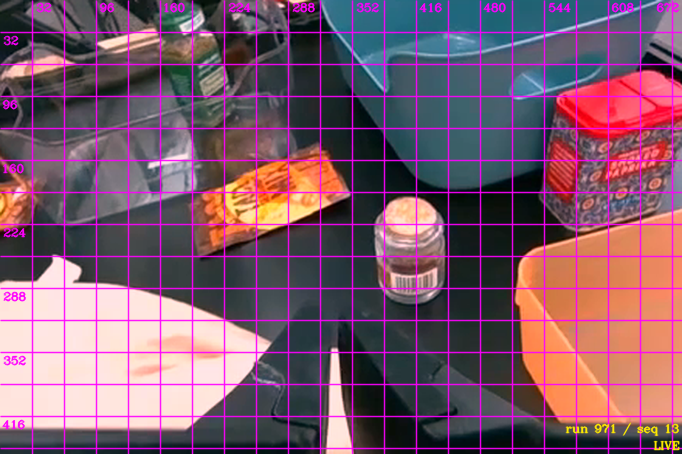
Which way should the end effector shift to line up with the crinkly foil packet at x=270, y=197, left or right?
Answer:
left
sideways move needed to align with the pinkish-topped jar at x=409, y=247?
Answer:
right by 5.4 centimeters
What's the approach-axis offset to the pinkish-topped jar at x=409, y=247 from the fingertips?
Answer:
approx. 16.6 centimeters
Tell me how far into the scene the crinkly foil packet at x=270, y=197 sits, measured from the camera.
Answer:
approx. 39.6 centimeters
